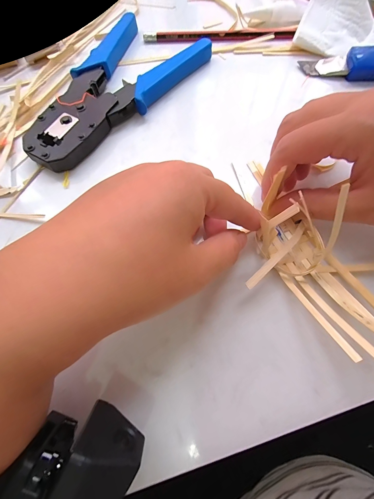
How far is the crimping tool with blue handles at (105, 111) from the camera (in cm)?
22.7
